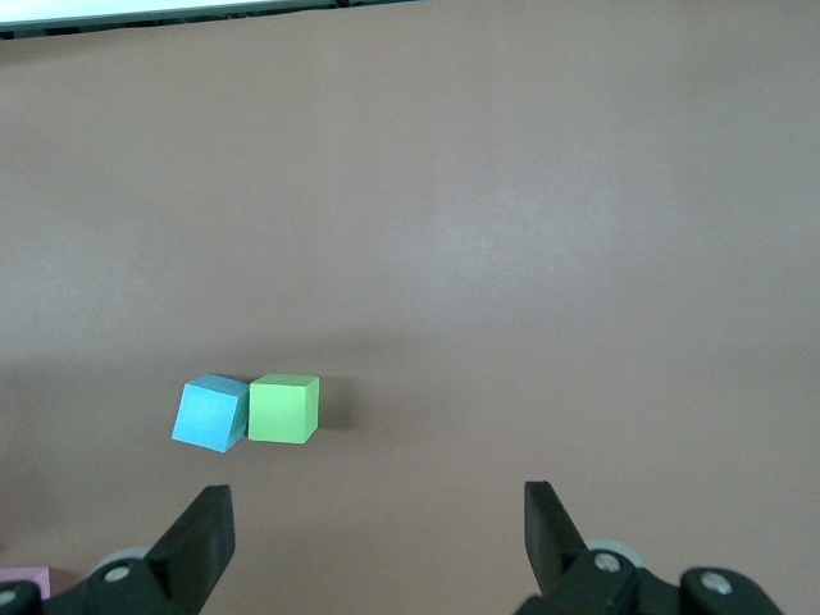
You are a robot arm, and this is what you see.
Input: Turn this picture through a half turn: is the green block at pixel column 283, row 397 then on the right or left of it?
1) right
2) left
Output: 1)
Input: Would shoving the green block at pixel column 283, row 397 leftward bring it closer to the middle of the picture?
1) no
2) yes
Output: 1)
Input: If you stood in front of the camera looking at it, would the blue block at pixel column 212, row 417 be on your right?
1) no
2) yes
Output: 2)
